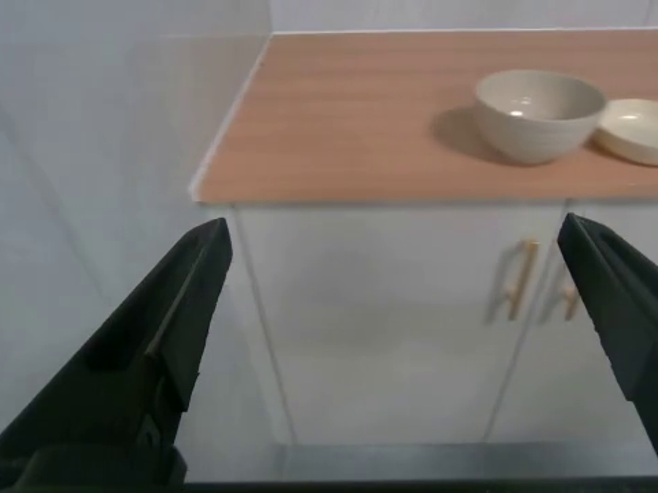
3D distance between the surface at [258, 319] and the dish located at [655, 129]: 20.2 inches.
the dish located at [655, 129] distance from viewpoint: 18.3 inches.
lens-to-surface at [380, 58] distance: 27.0 inches.
line length the surface at [572, 364] to the surface at [510, 234]: 10.9 inches.
